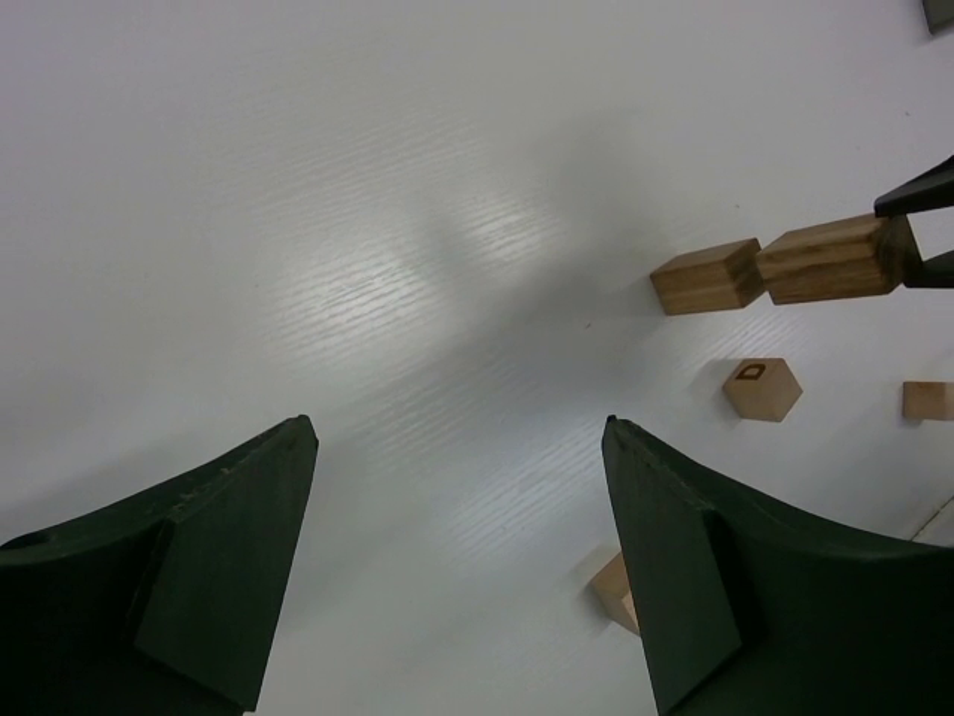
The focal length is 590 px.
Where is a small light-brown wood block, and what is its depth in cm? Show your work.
Pixel: (763, 388)
Endpoints: (743, 360), (782, 419)
Size in pixels = √((782 - 743)² + (419 - 360)²) = 71 px
Actual size ≈ 4.5 cm
Distance from the camera = focal length · actual size / size in pixels = 590 · 4.5 / 71 = 37.4 cm
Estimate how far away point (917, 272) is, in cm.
25.1
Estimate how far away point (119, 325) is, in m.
0.240
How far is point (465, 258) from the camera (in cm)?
30.8
